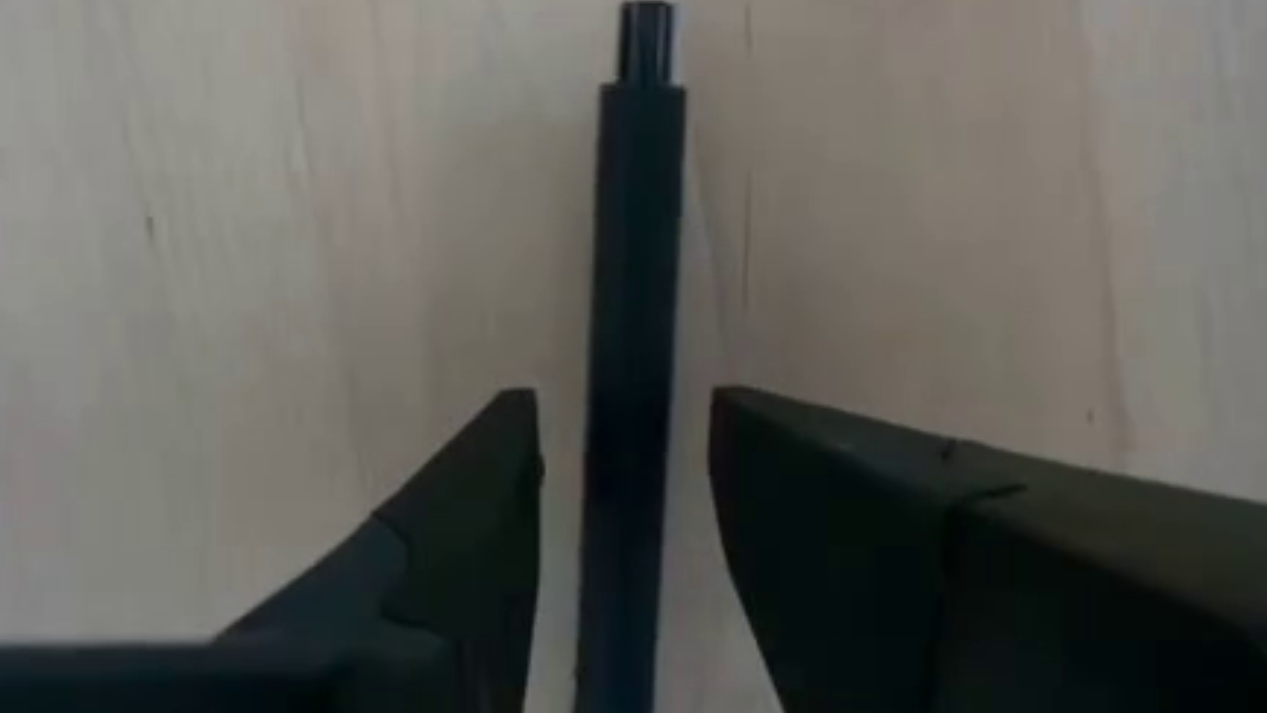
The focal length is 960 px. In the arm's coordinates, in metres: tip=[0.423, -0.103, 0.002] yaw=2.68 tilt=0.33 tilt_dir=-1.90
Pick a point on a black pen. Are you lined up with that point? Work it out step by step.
Black pen: pixel (632, 362)
Going straight down, the gripper lands at: (627, 423)
Gap right in the image ≈ 0.000 m
Gap up in the image ≈ 0.008 m
Image right, in the arm's axes = (cos(yaw), sin(yaw)) = (cos(2.68), sin(2.68)) = (-0.895, 0.445)
Image up, in the arm's axes = (-sin(yaw), cos(yaw)) = (-0.445, -0.895)
Move = gap right × image right + gap up × image up = 0.000 × (-0.895, 0.445) + 0.008 × (-0.445, -0.895) = (-0.004, -0.007) m
Target = tip + move = (0.423, -0.103) + (-0.004, -0.007) = (0.419, -0.110) m
Distance to move = √((-0.004)² + (-0.007)²) = 0.008 m
Lined up (within 0.02 m)? 0.008 < 0.02, so yes
